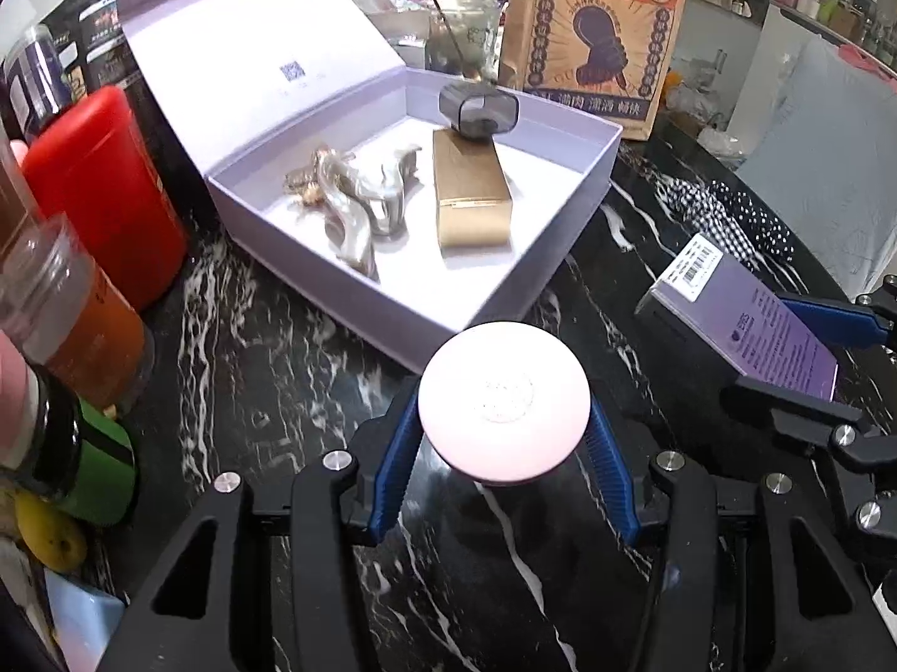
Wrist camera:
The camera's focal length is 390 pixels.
Q: To protect a centred gripper from the purple carton at pixel 705,288, on which side should a bumper pad go, right or left? Answer in JSON.
A: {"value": "right"}
Q: For the quickest grab of the lilac box at pixel 252,79, should the gripper parked at the left or right edge of the picture be used? Answer in JSON.
A: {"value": "left"}
